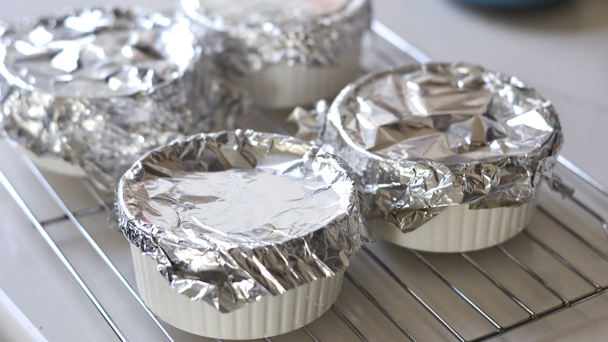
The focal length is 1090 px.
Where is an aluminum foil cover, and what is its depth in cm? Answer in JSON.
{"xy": [240, 215], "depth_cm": 47.1}
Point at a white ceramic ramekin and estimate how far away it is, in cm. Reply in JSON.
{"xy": [237, 319], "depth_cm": 44.7}
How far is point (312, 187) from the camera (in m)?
0.49
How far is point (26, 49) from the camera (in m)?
0.58
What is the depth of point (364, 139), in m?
0.51
